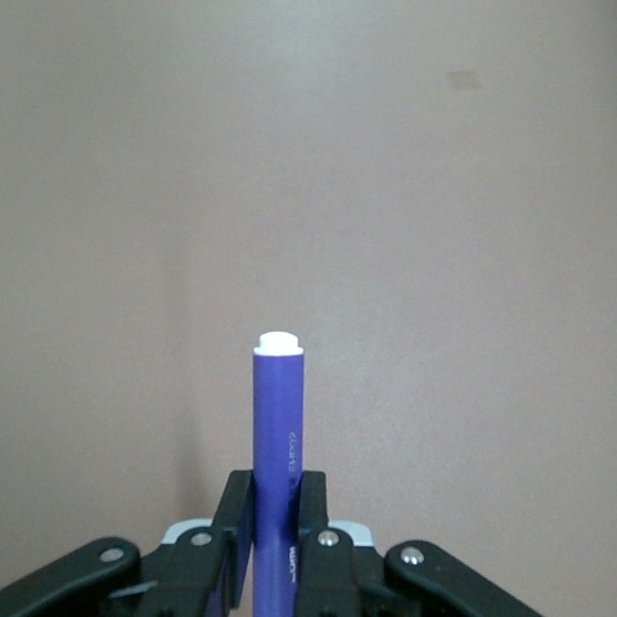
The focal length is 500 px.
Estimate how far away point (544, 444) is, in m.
0.386
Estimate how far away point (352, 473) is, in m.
0.369
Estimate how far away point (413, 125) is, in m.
0.458
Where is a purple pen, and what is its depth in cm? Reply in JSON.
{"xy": [279, 356], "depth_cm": 15.3}
